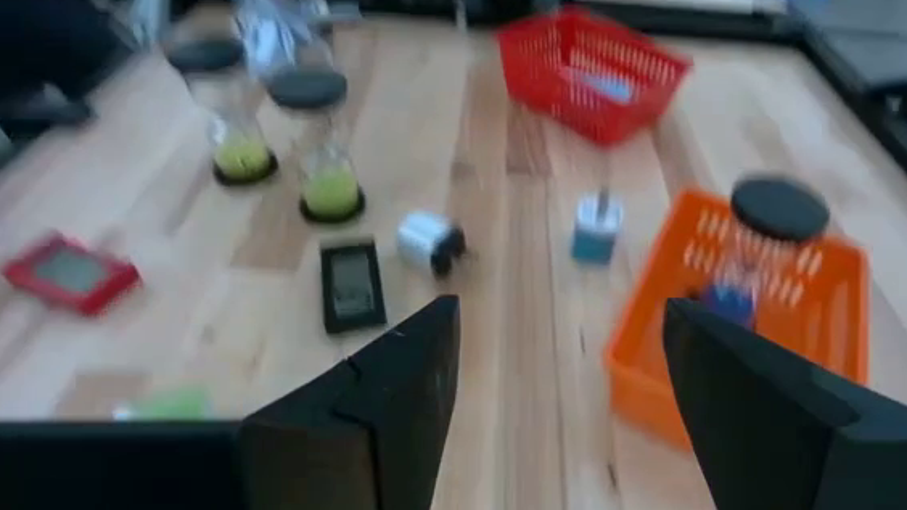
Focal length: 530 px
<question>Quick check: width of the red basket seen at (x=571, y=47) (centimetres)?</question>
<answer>16.5 centimetres</answer>
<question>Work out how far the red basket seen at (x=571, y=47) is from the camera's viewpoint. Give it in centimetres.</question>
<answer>54.7 centimetres</answer>
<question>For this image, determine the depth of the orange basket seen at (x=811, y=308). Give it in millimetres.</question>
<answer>327 millimetres</answer>
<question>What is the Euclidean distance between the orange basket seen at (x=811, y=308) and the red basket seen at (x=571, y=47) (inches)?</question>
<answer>13.7 inches</answer>
